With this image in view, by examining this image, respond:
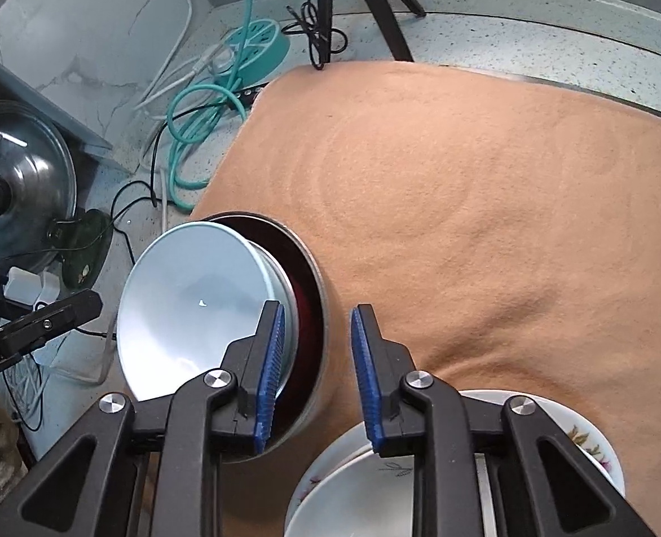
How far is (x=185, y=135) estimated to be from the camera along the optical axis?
1.350 ft

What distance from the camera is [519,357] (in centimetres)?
17.5

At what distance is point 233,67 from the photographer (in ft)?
1.185

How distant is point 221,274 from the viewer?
0.176m

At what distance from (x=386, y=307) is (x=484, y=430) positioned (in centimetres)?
14.4

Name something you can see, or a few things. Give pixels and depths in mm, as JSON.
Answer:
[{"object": "pale blue bowl", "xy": [194, 296], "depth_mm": 183}, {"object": "orange cloth", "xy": [510, 218], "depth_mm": 198}]

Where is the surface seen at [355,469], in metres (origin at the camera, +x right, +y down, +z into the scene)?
(0.013, 0.101, 0.153)

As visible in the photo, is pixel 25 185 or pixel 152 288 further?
pixel 25 185

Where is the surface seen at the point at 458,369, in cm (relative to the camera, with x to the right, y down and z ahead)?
(7.5, 6.1, 18.9)

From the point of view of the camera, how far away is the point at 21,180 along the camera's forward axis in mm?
382

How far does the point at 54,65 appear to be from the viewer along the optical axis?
277 millimetres

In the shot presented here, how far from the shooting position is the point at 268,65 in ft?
1.229

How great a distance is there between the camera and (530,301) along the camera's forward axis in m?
0.180

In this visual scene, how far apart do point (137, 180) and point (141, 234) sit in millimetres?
99

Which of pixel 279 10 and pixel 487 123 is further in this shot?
pixel 279 10

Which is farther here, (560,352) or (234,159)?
(234,159)

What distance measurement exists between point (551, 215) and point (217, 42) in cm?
55.1

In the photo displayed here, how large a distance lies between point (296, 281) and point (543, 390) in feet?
0.506
